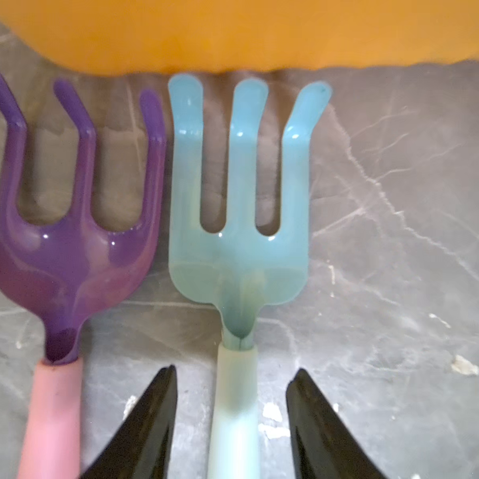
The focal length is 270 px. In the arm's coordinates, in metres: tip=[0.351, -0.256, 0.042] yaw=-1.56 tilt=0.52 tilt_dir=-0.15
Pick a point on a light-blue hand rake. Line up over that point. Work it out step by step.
Light-blue hand rake: at (242, 270)
Where the gripper would land: (223, 361)
Offset right in the image ≈ 0.009 m
Offset up in the image ≈ 0.036 m
Image right, in the arm's axes = (cos(yaw), sin(yaw)) = (cos(-1.56), sin(-1.56)) = (0.011, -1.000)
Image up, in the arm's axes = (-sin(yaw), cos(yaw)) = (1.000, 0.011)
Move = offset right · image right + offset up · image up = 0.009 · (0.011, -1.000) + 0.036 · (1.000, 0.011) = (0.036, -0.009) m
Target = tip + move = (0.351, -0.256) + (0.036, -0.009) = (0.387, -0.265) m
Distance to move = √(0.036² + (-0.009)²) = 0.037 m
Lined up before moving (within 0.02 m)? 0.037 ≥ 0.02, so no
